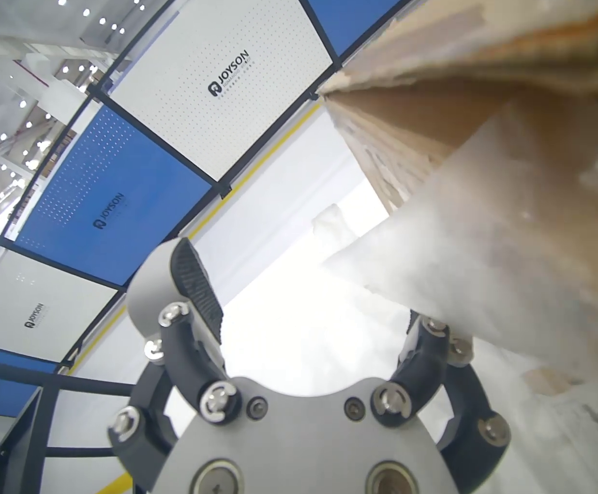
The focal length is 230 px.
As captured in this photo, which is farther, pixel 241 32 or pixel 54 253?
pixel 54 253

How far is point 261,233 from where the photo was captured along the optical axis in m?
1.562

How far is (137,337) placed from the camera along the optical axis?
1.903 metres

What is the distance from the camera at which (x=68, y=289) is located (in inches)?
84.51

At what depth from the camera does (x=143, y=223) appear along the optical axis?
2.094 m

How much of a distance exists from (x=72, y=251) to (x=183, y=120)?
1503 millimetres

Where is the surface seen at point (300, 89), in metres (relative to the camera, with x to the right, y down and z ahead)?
(0.008, -1.368, 1.962)

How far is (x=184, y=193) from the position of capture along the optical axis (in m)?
2.086

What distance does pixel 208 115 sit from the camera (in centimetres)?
183.0

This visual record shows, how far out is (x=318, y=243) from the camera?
301mm

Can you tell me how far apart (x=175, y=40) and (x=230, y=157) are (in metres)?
0.859

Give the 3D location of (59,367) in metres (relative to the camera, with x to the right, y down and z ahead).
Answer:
(-2.749, 1.374, 2.511)

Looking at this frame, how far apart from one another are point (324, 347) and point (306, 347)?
0.021 meters

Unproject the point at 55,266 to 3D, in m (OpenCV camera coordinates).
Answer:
(-2.171, 0.171, 1.994)

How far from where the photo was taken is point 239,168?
2.160 meters

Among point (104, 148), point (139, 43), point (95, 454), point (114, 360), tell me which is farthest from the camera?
point (114, 360)

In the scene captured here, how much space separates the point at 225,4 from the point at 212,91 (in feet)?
1.807

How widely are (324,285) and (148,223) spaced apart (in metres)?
2.335

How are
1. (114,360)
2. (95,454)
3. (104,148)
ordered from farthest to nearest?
(114,360), (104,148), (95,454)

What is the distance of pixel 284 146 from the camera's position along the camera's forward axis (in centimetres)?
198.8

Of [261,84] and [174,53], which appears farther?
[261,84]

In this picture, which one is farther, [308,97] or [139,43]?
[308,97]

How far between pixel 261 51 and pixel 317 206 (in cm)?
136.1
